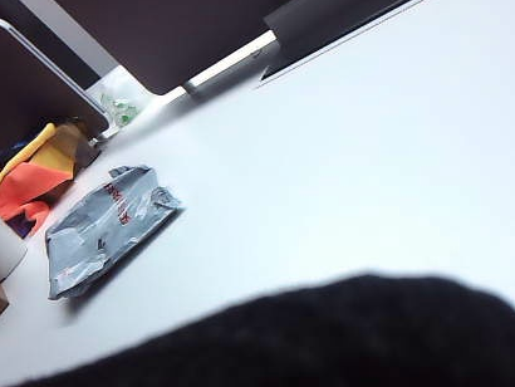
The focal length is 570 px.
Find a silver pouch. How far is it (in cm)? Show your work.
Position in the image: (107, 228)
Edge pixels: (48, 273), (157, 180)
Apparent size = sqrt((157 - 48)^2 + (273 - 180)^2) = 143 px
True size: about 21.5 cm
Distance = focal length * true size / apparent size = 570 * 21.5 / 143 = 85.7 cm
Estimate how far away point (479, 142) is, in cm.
46.7
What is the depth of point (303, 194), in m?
0.60
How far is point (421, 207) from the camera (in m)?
0.46
